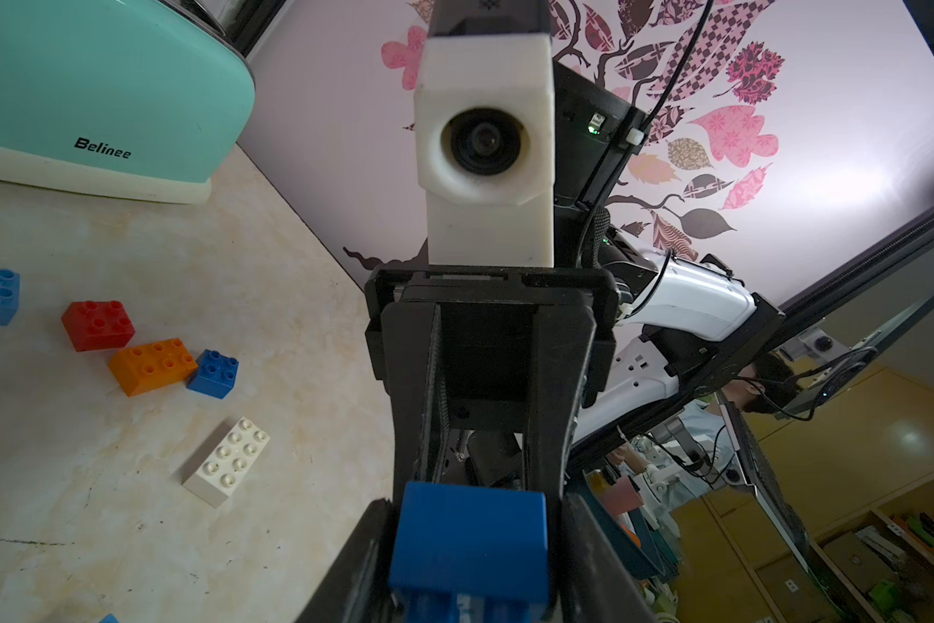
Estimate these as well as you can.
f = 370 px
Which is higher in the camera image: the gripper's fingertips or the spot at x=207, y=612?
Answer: the gripper's fingertips
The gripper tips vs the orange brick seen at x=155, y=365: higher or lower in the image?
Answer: lower
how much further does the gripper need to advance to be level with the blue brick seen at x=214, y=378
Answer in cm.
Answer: 21.1 cm
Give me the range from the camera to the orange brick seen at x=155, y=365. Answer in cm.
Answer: 30.1 cm
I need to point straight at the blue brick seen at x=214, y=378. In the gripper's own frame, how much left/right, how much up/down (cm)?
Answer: 23.0 cm left, 11.1 cm down
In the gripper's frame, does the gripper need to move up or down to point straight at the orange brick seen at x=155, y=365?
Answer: down
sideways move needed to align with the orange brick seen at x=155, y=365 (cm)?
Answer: 25.6 cm left
